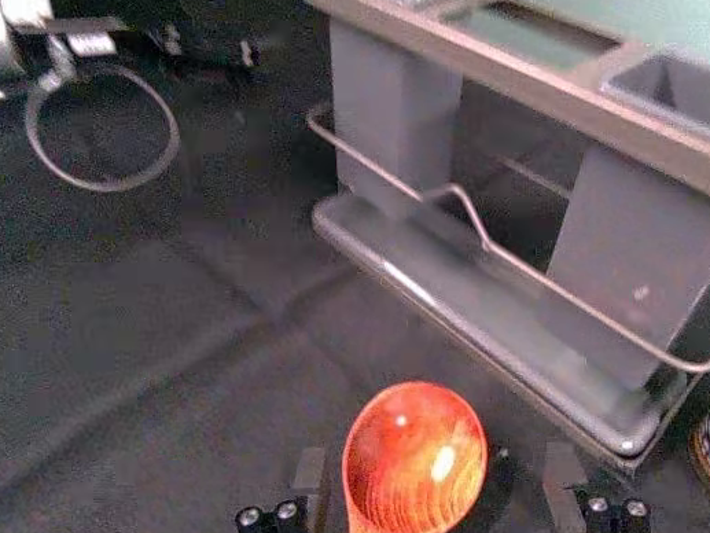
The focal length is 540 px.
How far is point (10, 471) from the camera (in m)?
0.251
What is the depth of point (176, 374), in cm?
29.0
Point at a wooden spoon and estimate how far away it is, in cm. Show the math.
Pixel: (415, 455)
Opposite edges: (345, 486), (479, 488)
Apparent span = sqrt((479 - 345)^2 + (488 - 486)^2) = 134 px
True span ≈ 5.6 cm
Depth = focal length * true span / apparent span = 540 * 5.6 / 134 = 22.6 cm
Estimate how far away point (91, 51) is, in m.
0.312
